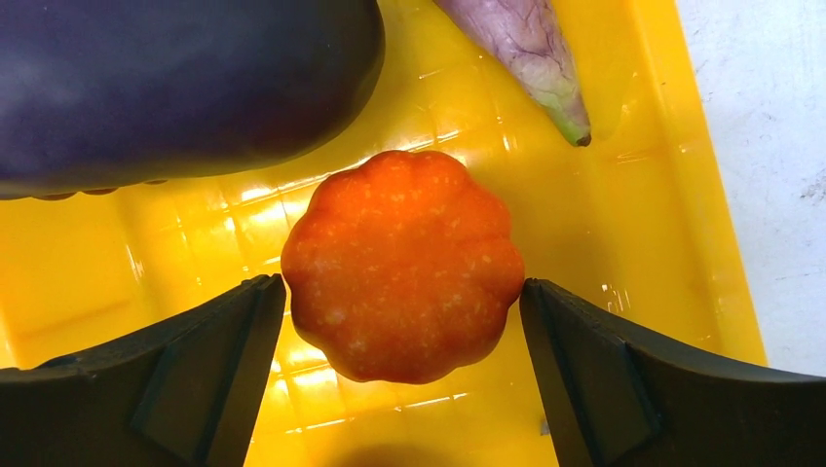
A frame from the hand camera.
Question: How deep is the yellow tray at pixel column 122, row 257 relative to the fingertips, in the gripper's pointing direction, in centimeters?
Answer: 3.6 centimeters ahead.

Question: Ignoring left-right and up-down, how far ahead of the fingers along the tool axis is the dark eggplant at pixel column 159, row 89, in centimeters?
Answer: Approximately 1.3 centimeters.

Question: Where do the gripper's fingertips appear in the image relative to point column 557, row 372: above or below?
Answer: In the image, the gripper's fingertips are above point column 557, row 372.

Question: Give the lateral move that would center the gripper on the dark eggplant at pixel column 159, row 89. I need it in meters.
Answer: From here, 0.060 meters left.

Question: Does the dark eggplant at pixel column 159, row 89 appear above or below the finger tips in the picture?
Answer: The dark eggplant at pixel column 159, row 89 appears above the finger tips in the picture.

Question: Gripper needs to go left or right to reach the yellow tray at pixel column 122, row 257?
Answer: Looks like left.

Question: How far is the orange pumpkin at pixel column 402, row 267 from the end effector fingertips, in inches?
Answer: The fingertips are 0.8 inches from the orange pumpkin at pixel column 402, row 267.

